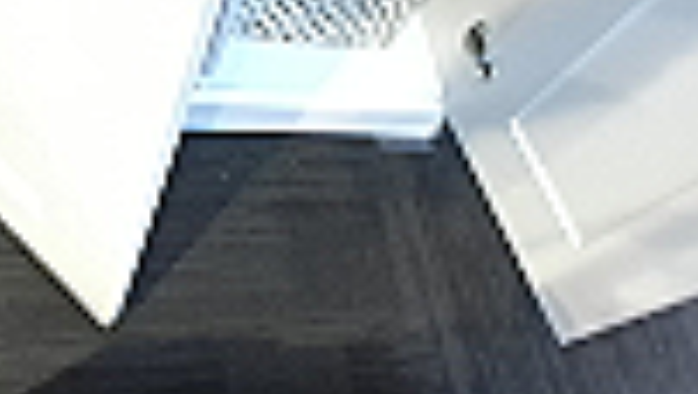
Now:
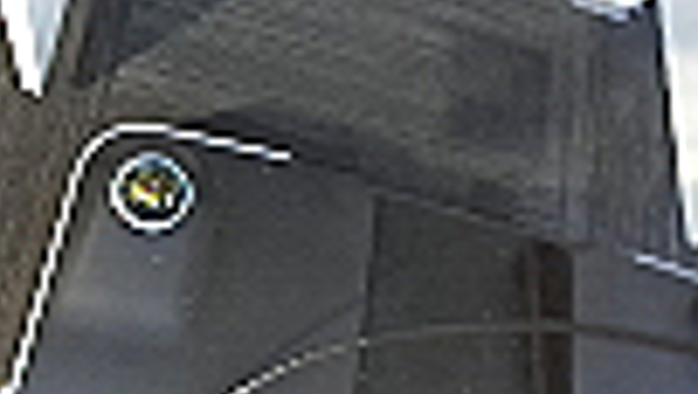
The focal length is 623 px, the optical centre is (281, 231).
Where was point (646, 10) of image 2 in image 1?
[444, 134]
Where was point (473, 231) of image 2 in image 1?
out of view
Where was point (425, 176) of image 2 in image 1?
[295, 360]
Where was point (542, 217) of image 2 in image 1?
[424, 359]
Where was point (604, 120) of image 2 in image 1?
[447, 245]
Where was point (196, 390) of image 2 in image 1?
out of view
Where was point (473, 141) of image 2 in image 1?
[332, 309]
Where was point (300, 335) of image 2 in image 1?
out of view
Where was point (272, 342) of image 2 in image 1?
out of view
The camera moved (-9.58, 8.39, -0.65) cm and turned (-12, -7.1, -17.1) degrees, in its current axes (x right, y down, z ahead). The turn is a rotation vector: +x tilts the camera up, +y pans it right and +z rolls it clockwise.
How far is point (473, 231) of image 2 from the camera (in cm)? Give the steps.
Match in image 1: out of view, so can't triangulate
Estimated depth ~ 57.2 cm
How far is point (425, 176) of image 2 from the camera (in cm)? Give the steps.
Match in image 1: (295, 360)
Lens distortion: small
With the camera's turn undone = (295, 360) rotated by (12, 7.1, 17.1) degrees = (352, 240)
Parallax in x = 352 - 425 = -73 px
Pixels from centre = 352 - 281 = 71 px
Depth = (focal length * move right - pixels from centre * move ahead) / parallax = (623 * (-9.58) - 71 * (-0.65)) / (-73) = (-5968.34 - (-46.15)) / (-73) = -5922.19 / (-73) = 81.1 cm
